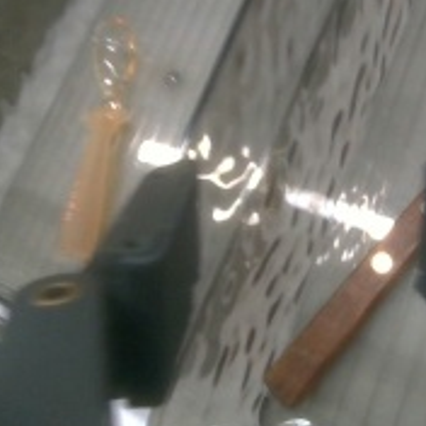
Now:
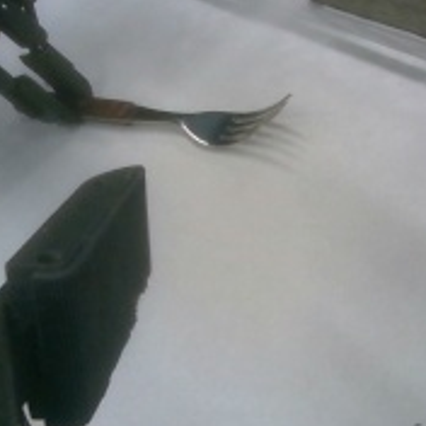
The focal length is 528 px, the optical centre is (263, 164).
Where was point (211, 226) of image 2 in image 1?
out of view
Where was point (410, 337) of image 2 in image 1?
out of view
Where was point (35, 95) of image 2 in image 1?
out of view
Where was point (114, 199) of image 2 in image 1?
on the gripper
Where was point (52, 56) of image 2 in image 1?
out of view
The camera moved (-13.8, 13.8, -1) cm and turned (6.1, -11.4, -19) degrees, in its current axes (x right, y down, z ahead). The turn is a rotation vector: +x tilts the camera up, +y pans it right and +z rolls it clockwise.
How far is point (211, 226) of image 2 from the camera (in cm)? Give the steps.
Match in image 1: out of view, so can't triangulate
Estimated depth ≈ 23.8 cm
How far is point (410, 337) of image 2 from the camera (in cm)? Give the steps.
Match in image 1: out of view, so can't triangulate
Estimated depth ≈ 18.1 cm
